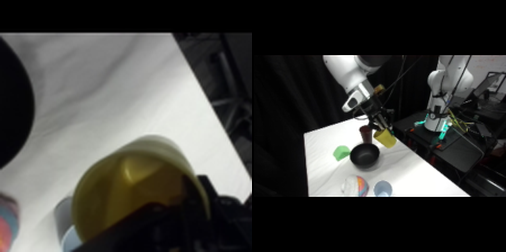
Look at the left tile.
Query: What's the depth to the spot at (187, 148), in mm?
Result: Around 475 millimeters.
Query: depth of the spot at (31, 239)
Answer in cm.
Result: 36.5 centimeters from the camera.
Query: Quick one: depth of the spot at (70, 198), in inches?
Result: It's 14.7 inches away.
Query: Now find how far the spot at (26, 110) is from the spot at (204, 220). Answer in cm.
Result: ~25.2 centimeters
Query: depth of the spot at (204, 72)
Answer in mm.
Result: The camera is 1407 millimeters from the spot at (204, 72).
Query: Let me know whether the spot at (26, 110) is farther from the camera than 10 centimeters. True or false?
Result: true
